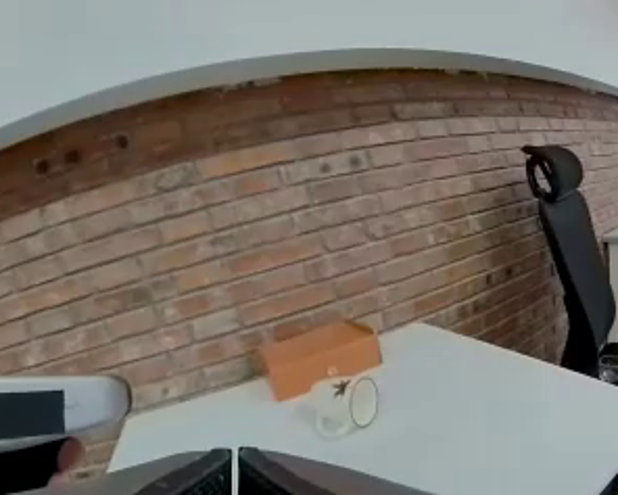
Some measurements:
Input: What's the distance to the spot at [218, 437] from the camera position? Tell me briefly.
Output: The estimated depth of the spot at [218, 437] from the camera is 0.485 m.
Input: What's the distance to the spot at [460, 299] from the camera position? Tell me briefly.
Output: The estimated depth of the spot at [460, 299] from the camera is 0.937 m.
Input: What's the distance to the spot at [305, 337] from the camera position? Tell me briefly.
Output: The estimated depth of the spot at [305, 337] from the camera is 0.727 m.
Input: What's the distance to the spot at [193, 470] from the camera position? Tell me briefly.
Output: The estimated depth of the spot at [193, 470] from the camera is 0.074 m.
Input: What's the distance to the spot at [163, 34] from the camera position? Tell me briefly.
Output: The estimated depth of the spot at [163, 34] from the camera is 0.529 m.
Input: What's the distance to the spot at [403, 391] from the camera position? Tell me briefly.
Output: The estimated depth of the spot at [403, 391] from the camera is 0.542 m.
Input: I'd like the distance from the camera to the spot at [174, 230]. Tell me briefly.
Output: The depth of the spot at [174, 230] is 0.656 m.
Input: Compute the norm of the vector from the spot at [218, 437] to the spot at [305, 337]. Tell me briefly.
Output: Measured point to point, the spot at [218, 437] and the spot at [305, 337] are 0.313 m apart.
